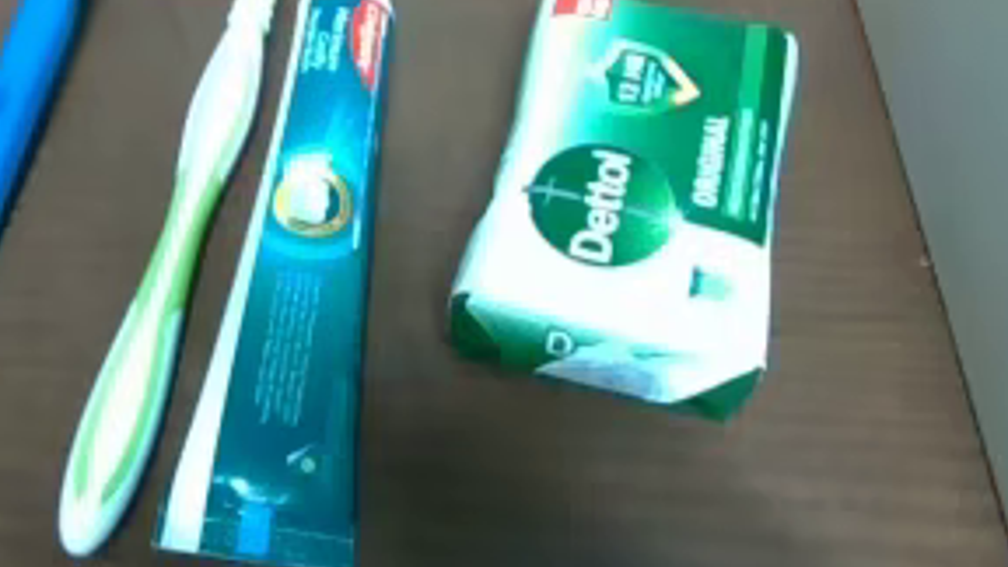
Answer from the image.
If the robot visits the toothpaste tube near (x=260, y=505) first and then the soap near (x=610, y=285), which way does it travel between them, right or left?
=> Right
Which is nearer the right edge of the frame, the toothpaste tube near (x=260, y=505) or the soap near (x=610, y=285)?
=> The soap
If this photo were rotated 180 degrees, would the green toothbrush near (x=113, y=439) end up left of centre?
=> No
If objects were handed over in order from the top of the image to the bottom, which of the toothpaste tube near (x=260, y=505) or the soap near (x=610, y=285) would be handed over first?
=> The soap
